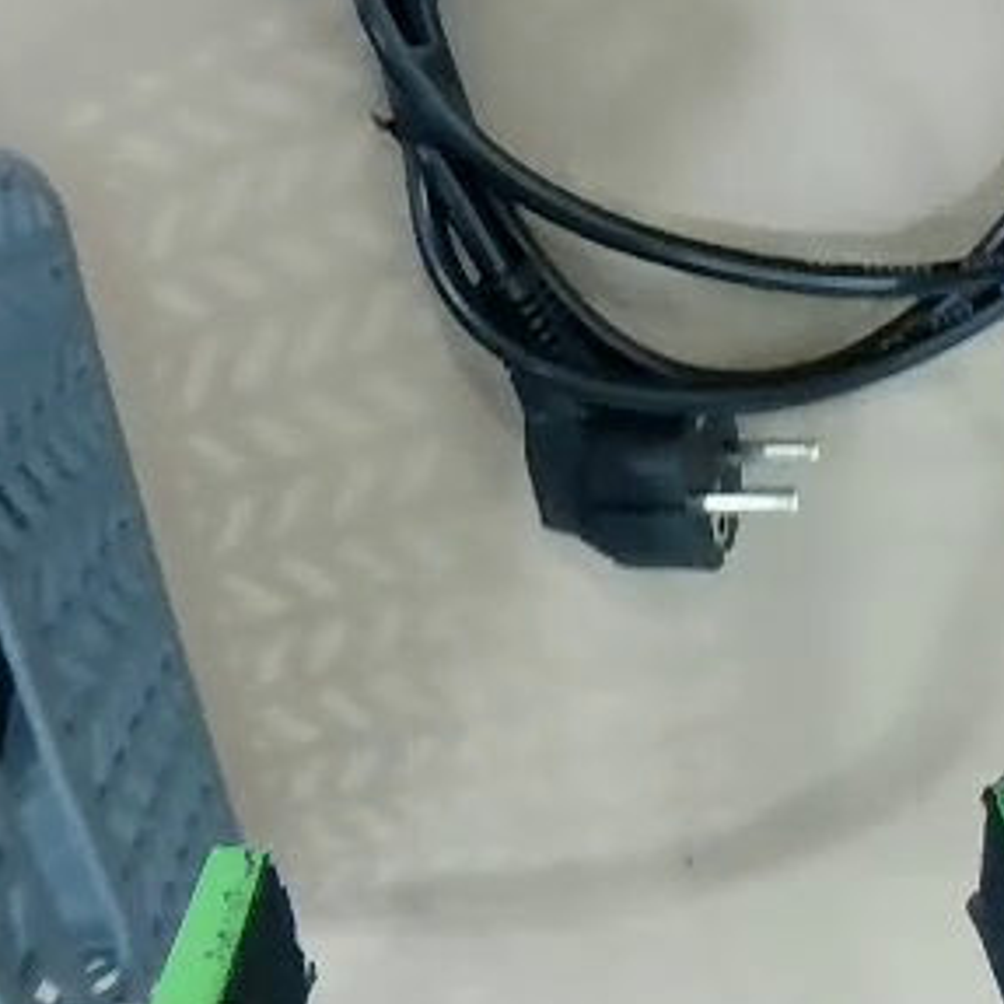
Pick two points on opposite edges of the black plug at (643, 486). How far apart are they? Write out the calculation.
Physical size ≈ 5.2 cm
Endpoints: (529, 470), (796, 509)
Size in the image = √((796 - 529)² + (509 - 470)²) = 270 px
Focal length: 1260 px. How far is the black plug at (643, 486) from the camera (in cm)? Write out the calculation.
Distance = focal length · physical size / size in the image = 1260 · 5.2 / 270 = 24.3 cm
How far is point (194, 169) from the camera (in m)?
0.233
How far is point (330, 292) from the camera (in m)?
0.244
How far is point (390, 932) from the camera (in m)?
0.305
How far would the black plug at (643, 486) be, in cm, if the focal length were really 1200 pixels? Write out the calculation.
Distance = focal length · physical size / size in the image = 1200 · 5.2 / 270 = 23.1 cm
